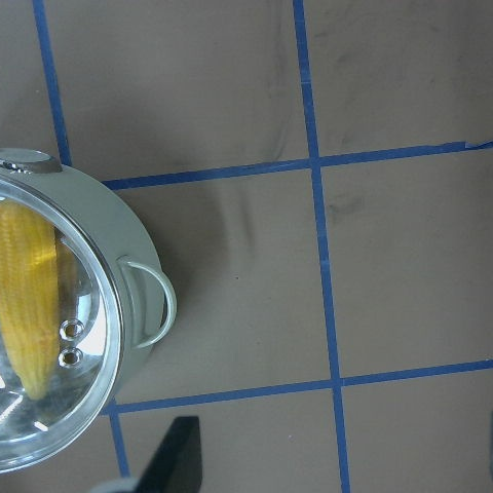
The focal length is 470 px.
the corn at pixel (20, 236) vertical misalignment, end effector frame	Up by 4.5cm
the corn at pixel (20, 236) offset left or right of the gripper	Left by 24.5cm
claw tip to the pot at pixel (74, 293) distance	35.4cm
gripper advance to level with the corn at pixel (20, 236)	23.0cm
